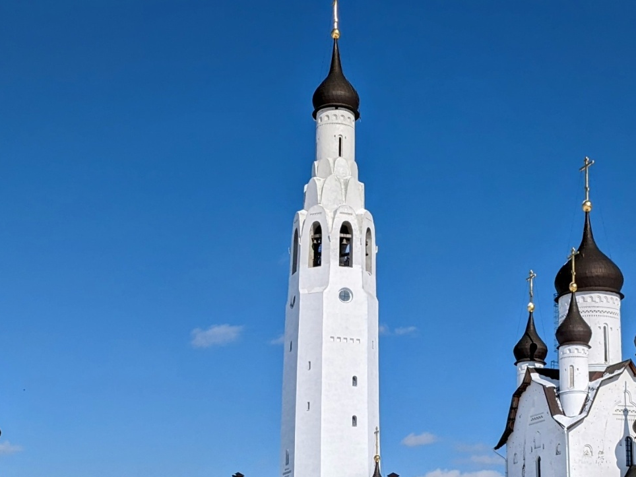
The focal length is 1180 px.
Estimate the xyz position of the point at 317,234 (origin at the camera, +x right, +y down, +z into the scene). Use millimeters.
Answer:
(5, -170, 53582)

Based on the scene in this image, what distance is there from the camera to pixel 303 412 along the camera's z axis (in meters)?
50.9

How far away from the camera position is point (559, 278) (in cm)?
5629

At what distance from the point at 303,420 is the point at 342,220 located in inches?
361

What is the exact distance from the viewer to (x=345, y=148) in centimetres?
5526

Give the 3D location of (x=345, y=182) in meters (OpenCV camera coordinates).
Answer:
(1.27, -2.55, 54.15)

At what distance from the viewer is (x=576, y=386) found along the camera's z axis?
49952 millimetres

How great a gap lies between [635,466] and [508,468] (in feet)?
29.2

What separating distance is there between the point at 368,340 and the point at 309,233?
5.58 m

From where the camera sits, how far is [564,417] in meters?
49.4

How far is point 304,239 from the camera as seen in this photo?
53374mm

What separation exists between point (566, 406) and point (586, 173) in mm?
12968

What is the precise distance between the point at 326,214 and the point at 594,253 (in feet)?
43.6

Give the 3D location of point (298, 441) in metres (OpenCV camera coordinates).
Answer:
(-0.84, 8.77, 50.63)

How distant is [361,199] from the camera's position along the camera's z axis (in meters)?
54.3

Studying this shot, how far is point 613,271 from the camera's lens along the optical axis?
55.4 m

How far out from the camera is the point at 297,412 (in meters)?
51.0
